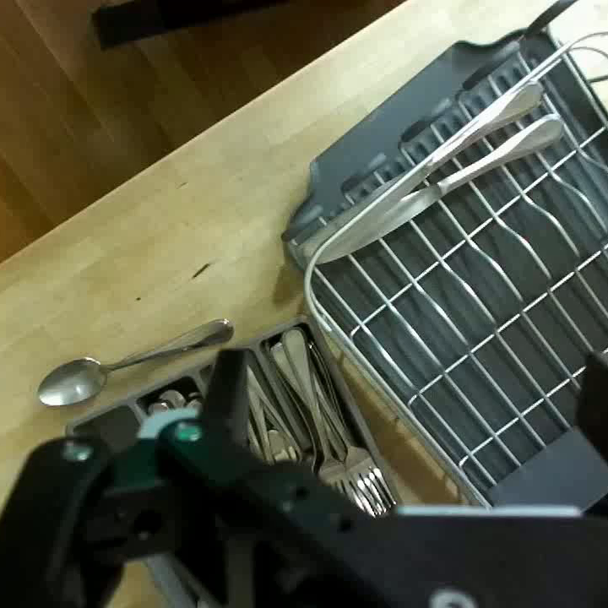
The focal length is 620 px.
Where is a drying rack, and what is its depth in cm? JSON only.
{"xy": [509, 338], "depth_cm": 58.9}
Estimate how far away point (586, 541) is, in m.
0.09
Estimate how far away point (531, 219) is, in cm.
56.3
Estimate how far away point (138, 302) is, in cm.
60.0
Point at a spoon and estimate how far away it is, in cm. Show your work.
Location: (138, 360)
Opposite edges: (37, 398), (225, 319)
Span in pixels = √((225 − 37)² + (398 − 319)²) = 204 px
Physical span ≈ 20.0 cm
Distance from the camera = focal length × physical span ÷ span in pixels = 620 × 20.0 ÷ 204 = 60.8 cm
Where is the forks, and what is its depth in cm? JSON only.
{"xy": [358, 477], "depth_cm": 60.6}
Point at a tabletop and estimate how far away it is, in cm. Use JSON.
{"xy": [120, 270], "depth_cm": 59.1}
